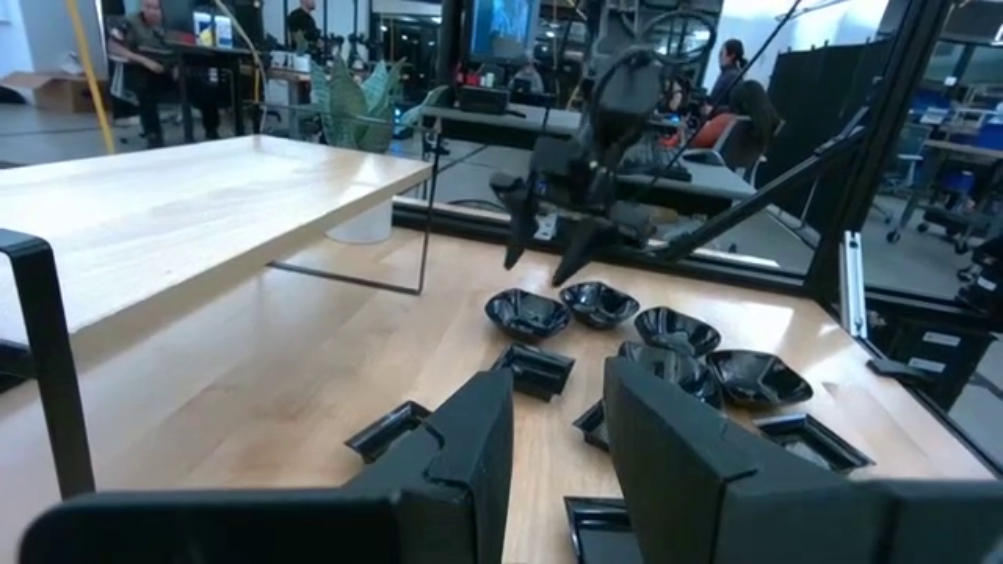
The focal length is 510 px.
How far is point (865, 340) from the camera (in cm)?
61.0
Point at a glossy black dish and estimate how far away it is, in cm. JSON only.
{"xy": [795, 431], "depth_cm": 40.1}
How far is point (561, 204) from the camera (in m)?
0.49
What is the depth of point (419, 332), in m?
0.50
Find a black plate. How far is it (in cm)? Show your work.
Position in the image: (530, 318)
Endpoints: (486, 304), (563, 328)
Span in the image = √((563 − 486)² + (328 − 304)²) = 81 px
True span ≈ 8.2 cm
Depth = focal length × true span / span in the image = 510 × 8.2 / 81 = 51.6 cm
